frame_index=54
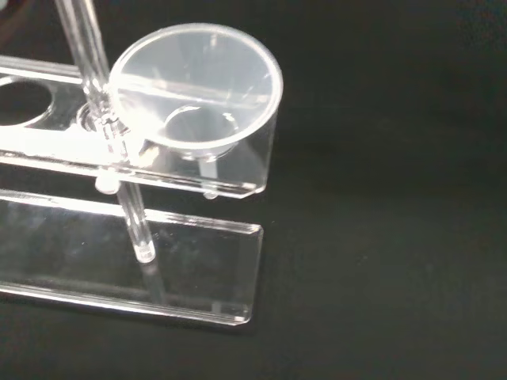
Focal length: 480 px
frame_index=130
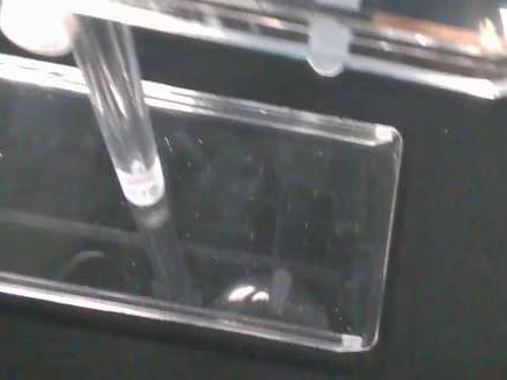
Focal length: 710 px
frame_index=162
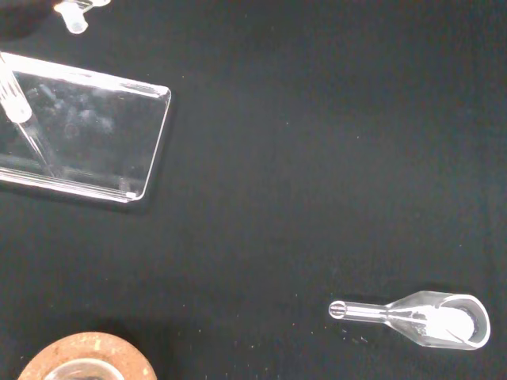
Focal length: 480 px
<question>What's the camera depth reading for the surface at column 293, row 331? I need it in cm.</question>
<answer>32.5 centimetres</answer>
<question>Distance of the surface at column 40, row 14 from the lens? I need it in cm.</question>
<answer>40.4 centimetres</answer>
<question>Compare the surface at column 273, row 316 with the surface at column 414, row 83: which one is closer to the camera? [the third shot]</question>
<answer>the surface at column 273, row 316</answer>
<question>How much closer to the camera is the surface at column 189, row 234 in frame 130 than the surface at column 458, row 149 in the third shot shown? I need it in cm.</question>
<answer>11.4 centimetres</answer>
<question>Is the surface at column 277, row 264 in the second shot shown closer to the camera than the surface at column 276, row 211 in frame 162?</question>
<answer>yes</answer>
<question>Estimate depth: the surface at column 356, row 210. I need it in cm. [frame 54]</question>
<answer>48.6 centimetres</answer>
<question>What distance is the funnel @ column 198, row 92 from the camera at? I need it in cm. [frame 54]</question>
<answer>30.3 centimetres</answer>
